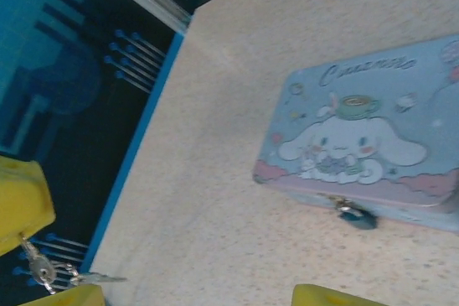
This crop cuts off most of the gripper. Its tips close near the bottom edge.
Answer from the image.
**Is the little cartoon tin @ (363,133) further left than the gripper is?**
no

